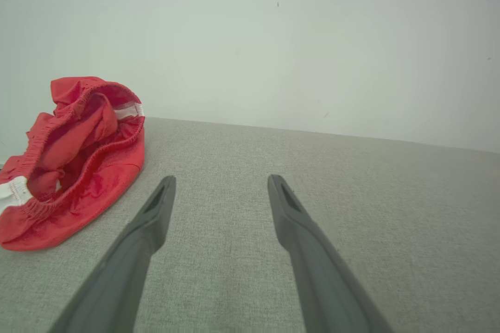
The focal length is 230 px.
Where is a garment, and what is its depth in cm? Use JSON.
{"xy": [70, 161], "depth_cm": 24.7}
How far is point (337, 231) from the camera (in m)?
0.23
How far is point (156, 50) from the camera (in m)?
0.56
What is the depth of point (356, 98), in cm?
59.4
